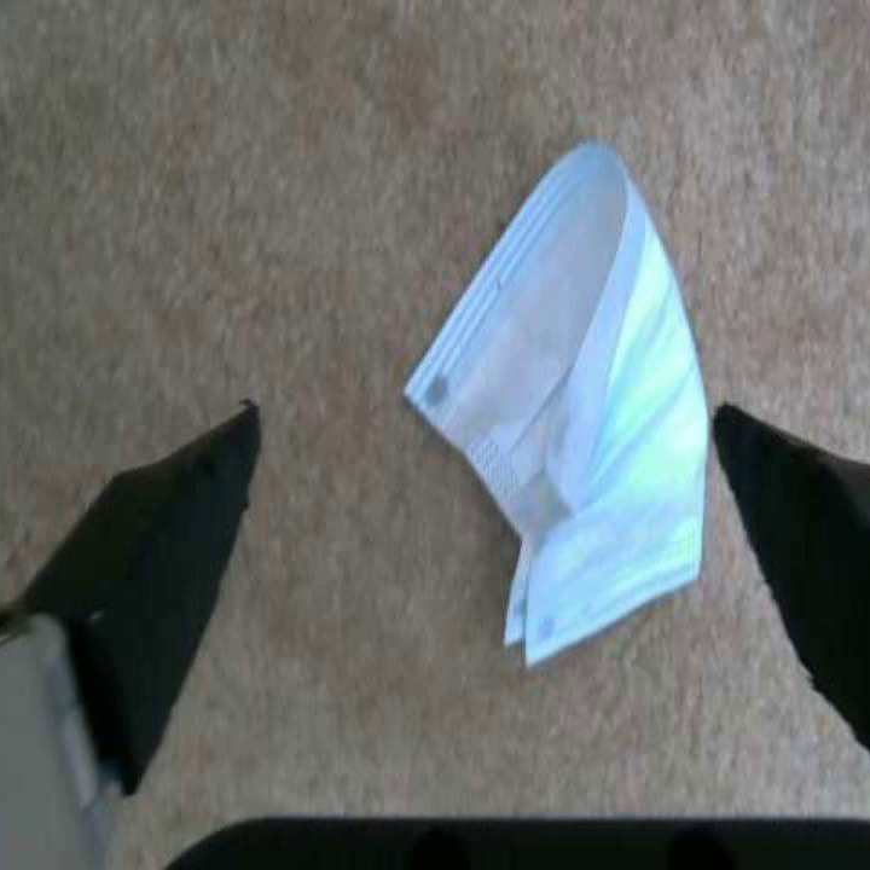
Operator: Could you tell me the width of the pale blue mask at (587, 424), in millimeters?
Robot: 90 millimeters wide.
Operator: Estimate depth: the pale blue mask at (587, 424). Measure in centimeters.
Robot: About 19.4 centimeters from the camera.
